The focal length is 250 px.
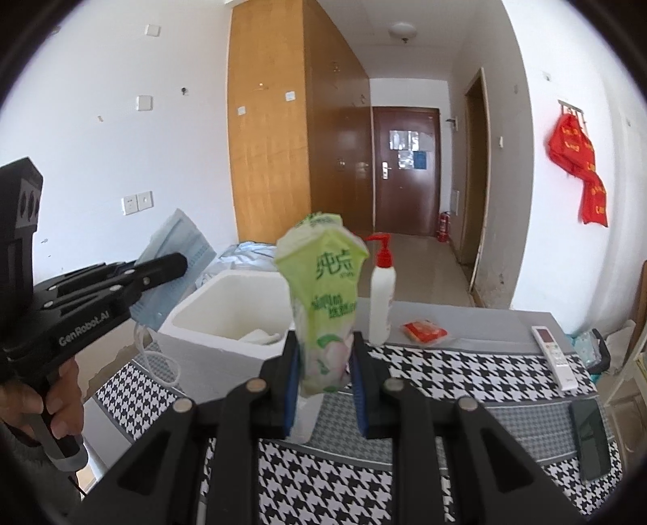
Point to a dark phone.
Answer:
(590, 436)

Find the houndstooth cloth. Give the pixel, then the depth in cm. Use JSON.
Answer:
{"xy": [465, 372], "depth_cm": 34.4}

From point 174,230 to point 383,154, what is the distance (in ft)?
12.472

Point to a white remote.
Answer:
(554, 355)

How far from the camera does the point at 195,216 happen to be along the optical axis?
4.248ft

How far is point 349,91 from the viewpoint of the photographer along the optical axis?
76.60 inches

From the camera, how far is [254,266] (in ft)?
4.657

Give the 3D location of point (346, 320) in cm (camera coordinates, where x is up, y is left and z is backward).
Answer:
(-1.8, -0.9, -9.6)

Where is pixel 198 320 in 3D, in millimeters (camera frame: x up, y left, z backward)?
(-60, 166, -294)

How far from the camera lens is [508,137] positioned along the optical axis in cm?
106.1

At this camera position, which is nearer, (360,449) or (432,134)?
(360,449)

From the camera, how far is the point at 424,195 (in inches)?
134.24

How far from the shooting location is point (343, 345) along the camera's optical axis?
0.313ft

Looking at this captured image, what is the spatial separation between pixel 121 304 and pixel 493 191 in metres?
2.073

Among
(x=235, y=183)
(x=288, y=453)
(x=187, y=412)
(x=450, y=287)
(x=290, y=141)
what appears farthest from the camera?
(x=450, y=287)

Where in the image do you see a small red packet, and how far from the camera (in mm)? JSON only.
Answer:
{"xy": [425, 332], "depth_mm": 422}

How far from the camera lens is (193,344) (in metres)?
0.211

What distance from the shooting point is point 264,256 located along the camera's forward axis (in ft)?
4.919

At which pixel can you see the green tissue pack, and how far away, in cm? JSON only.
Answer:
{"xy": [324, 307], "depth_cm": 9.6}

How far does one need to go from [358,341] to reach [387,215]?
387.6 cm

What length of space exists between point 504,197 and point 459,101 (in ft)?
6.019

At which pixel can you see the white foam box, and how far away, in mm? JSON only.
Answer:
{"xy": [227, 311], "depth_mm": 355}

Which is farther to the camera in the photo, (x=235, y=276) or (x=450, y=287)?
(x=450, y=287)
